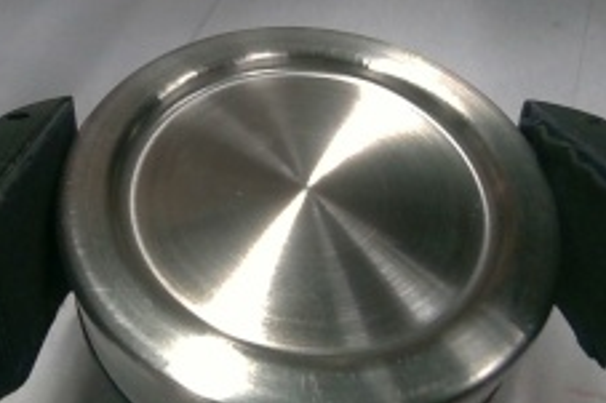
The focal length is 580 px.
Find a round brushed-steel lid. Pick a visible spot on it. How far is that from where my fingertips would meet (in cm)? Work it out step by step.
Where the fingertips would meet: at (284, 164), depth ≈ 10.8 cm
Round brushed-steel lid: at (311, 236), depth ≈ 8.3 cm
Forward = object depth − fingertip depth = 8.3 − 10.8 = -2.5 cm
Right of the fingertips ≈ 0.3 cm
Down from the fingertips ≈ 1.1 cm
Total distance = √(forward² + right² + down²) = √((-2.5)² + 0.3² + 1.1²) = 2.7 cm
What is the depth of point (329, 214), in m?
0.085
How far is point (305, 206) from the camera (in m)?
0.085
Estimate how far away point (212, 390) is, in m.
0.069
